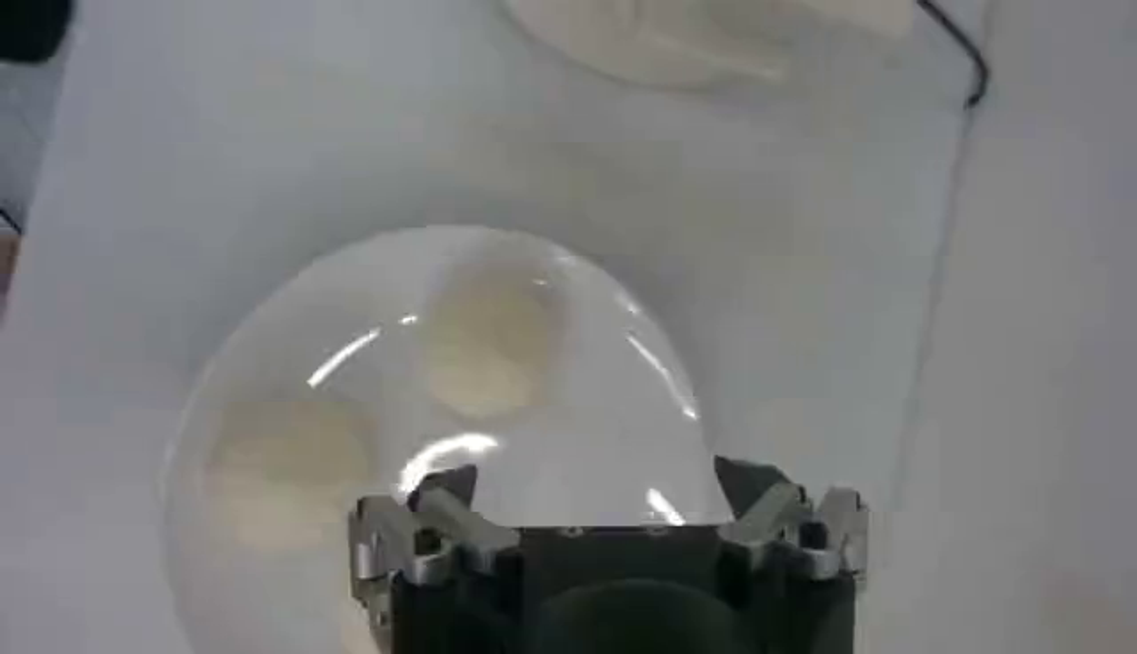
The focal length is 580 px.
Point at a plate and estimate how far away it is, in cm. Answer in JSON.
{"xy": [590, 455], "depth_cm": 37.2}
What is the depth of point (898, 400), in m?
0.459
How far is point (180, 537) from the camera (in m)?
0.296
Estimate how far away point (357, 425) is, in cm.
32.8
